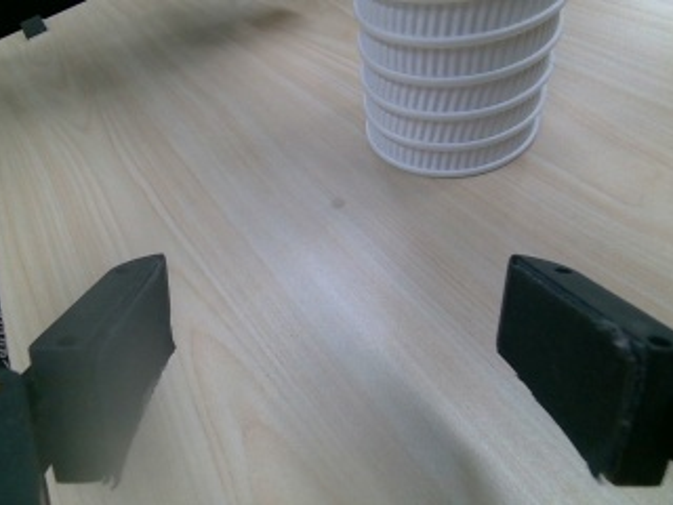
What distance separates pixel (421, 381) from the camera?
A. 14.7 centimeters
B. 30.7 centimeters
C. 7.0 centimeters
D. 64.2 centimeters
A.
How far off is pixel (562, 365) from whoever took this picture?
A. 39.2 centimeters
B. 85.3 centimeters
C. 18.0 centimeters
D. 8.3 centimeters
D.
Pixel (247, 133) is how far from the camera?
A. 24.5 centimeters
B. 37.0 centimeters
A.
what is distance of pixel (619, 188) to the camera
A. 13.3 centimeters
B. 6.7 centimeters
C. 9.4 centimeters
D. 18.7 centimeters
D.
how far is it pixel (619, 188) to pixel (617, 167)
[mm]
12 millimeters
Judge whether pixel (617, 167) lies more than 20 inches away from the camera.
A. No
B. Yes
A.
